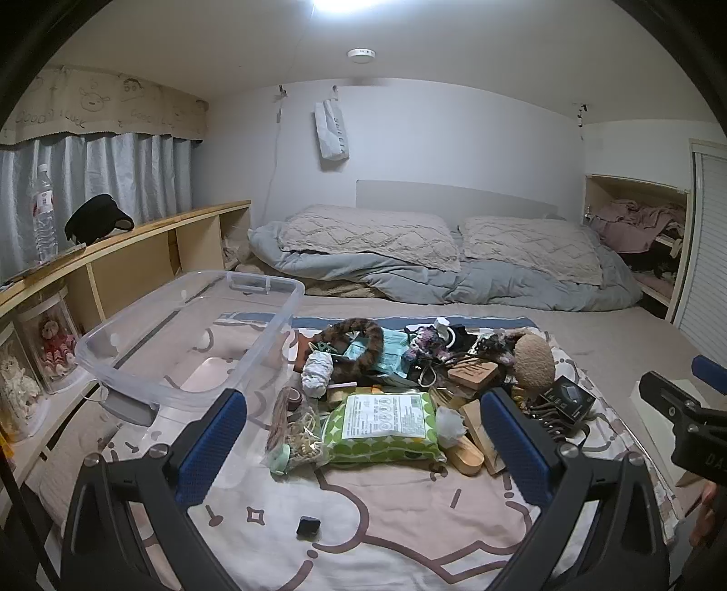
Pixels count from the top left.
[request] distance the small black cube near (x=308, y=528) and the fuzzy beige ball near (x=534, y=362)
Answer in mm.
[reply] That's roughly 475 mm.
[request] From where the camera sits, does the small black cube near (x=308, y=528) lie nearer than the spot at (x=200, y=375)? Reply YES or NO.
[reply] YES
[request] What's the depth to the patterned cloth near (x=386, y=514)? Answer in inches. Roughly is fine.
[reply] The camera is 11 in from the patterned cloth near (x=386, y=514).
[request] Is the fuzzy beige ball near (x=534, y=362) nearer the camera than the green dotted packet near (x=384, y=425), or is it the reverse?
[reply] Going with the green dotted packet.
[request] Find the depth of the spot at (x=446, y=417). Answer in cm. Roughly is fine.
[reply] That's 37 cm.
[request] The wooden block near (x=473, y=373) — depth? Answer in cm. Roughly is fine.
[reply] 44 cm from the camera.
